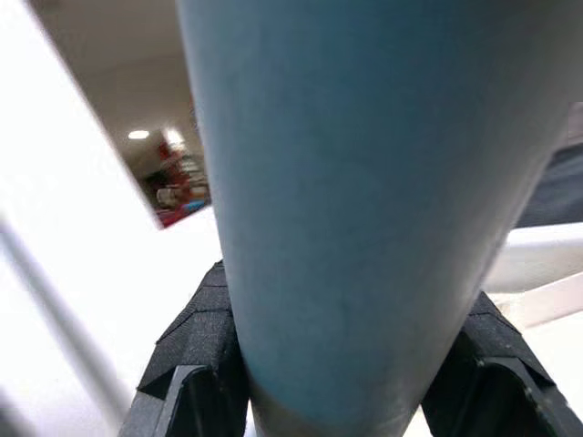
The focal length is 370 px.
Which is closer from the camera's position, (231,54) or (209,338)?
(231,54)

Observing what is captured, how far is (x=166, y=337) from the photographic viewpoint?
65mm

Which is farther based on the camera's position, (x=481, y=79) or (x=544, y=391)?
(x=544, y=391)

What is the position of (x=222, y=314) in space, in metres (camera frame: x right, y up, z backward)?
(-0.013, -0.019, -0.068)

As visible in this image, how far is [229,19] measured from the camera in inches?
1.51

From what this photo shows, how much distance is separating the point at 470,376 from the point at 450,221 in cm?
3.2

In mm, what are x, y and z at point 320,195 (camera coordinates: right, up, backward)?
(3, 2, -42)

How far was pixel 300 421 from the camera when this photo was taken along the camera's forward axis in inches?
2.49

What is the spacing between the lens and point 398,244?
0.04 meters

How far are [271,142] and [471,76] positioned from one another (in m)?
0.02

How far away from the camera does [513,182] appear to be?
0.148 ft

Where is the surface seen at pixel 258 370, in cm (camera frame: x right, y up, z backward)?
(-0.6, -2.7, -6.2)

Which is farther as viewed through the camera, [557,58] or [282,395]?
[282,395]

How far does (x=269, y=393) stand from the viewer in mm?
63

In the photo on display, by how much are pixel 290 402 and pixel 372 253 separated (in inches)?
1.27

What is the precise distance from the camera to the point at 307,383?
5.6cm

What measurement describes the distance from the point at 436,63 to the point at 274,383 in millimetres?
52

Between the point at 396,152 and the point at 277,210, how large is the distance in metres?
0.02

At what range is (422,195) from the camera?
4.2 centimetres

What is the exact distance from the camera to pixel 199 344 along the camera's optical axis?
0.205ft
